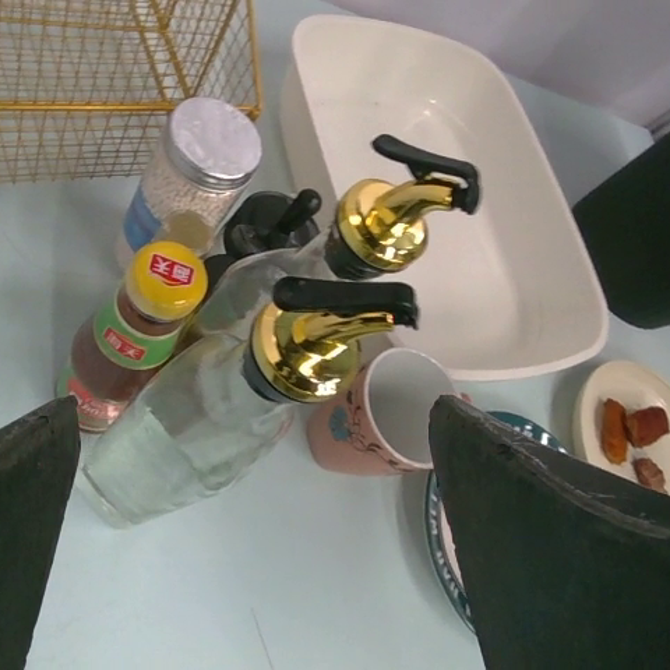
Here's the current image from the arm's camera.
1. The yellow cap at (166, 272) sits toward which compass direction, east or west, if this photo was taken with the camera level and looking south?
east
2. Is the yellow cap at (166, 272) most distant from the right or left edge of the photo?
right
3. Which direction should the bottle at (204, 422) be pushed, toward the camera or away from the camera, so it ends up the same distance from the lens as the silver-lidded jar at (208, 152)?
away from the camera
